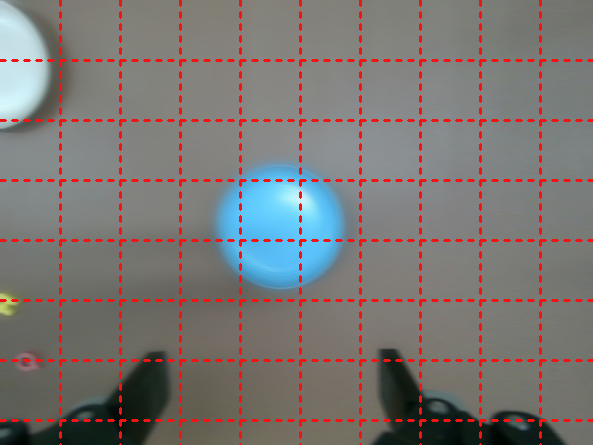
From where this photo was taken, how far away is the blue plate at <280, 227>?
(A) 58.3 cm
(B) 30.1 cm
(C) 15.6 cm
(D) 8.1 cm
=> A
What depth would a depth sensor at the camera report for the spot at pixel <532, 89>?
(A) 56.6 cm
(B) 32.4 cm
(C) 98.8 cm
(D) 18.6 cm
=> A
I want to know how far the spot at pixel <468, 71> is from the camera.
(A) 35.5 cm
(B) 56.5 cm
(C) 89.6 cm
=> B
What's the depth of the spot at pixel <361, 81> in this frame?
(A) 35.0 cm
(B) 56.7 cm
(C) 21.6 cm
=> B
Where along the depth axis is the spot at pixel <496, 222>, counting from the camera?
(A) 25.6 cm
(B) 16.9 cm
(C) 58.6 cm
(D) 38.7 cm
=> C
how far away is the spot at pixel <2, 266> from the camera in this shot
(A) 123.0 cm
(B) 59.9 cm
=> B
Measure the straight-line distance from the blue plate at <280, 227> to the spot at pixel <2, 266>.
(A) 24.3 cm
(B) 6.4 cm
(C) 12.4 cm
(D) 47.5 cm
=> D
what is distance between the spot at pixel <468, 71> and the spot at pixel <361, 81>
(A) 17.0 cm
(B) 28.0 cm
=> A
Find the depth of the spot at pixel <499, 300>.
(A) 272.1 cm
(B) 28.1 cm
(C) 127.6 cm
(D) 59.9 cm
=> D
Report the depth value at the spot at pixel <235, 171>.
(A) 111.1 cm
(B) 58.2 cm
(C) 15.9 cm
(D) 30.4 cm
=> B
